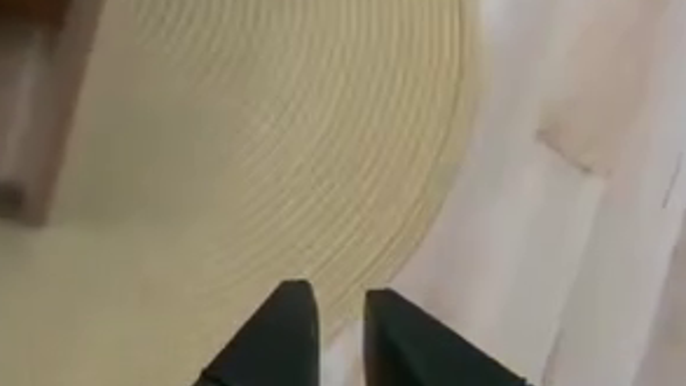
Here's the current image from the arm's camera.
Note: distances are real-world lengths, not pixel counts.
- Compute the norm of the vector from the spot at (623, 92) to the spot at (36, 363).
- ~302 mm
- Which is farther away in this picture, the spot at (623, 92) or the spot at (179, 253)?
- the spot at (623, 92)
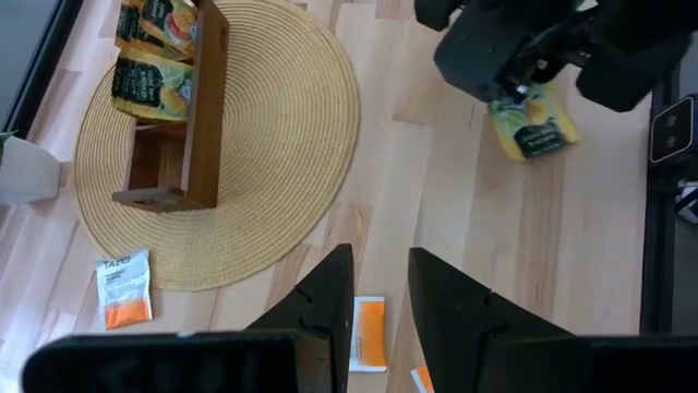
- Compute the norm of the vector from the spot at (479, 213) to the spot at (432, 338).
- ~260 mm
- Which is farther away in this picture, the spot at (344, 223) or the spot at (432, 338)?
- the spot at (344, 223)
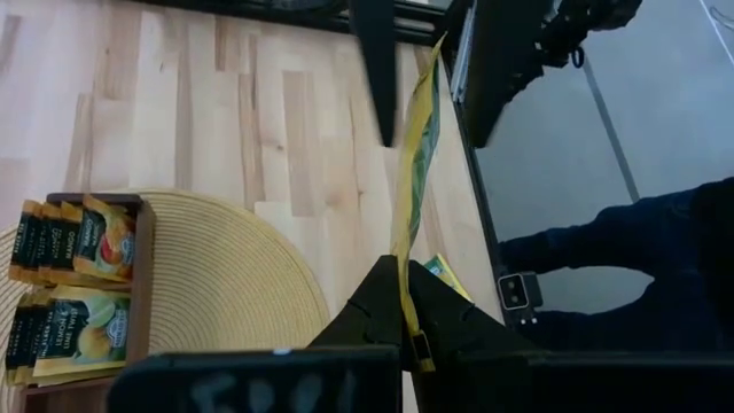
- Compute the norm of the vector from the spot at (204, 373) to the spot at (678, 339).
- ~853 mm
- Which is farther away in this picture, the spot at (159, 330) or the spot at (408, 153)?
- the spot at (159, 330)
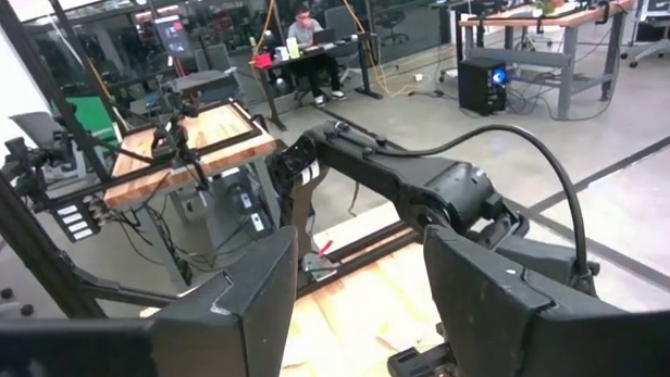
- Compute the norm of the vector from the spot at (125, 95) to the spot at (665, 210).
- ~4338 mm
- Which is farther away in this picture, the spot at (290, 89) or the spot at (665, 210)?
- the spot at (290, 89)
